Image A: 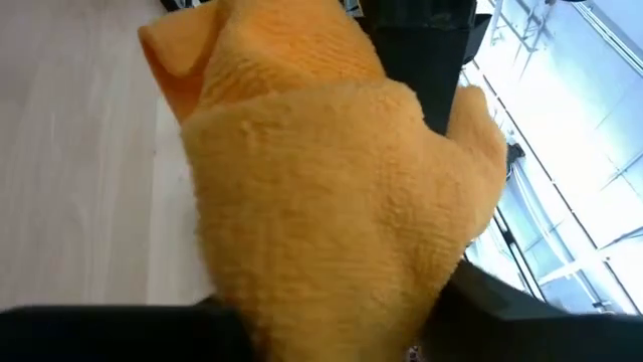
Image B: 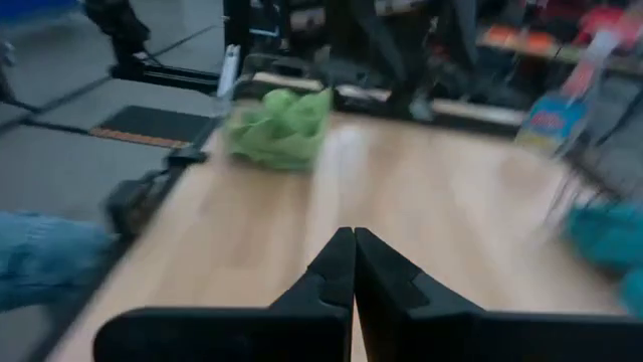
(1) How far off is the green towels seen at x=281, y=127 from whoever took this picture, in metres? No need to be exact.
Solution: About 0.46 m
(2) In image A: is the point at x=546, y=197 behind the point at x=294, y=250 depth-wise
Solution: Yes
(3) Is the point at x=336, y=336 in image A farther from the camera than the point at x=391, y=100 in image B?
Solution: No
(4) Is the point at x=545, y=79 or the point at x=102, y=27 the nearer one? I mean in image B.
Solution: The point at x=102, y=27
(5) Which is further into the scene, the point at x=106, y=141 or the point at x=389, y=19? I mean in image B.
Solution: The point at x=106, y=141
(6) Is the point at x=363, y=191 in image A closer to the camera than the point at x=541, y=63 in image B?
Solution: Yes
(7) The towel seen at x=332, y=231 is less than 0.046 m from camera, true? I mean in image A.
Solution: No
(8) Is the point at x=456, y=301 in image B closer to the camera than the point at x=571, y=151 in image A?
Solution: Yes
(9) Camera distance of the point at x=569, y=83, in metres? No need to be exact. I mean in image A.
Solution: About 3.35 m
